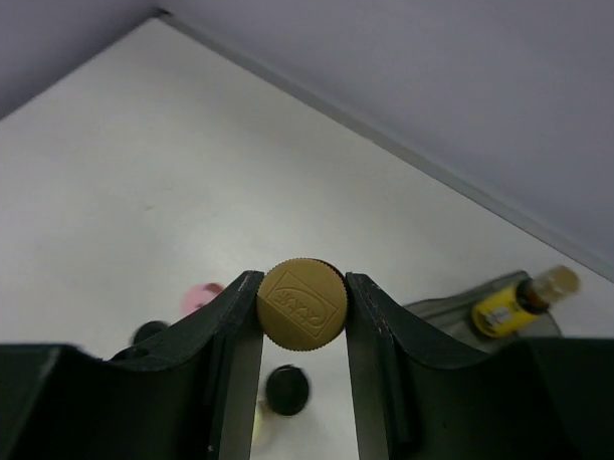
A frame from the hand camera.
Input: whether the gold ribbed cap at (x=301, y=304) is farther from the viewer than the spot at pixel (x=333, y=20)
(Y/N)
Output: N
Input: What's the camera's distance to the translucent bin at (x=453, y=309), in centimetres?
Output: Somewhere near 48 cm.
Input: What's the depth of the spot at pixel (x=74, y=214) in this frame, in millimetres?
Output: About 516 mm.
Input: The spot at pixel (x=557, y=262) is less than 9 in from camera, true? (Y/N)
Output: N
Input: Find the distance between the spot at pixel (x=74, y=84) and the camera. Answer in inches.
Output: 25 in.
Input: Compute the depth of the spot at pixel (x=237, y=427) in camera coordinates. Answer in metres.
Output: Looks like 0.09 m.
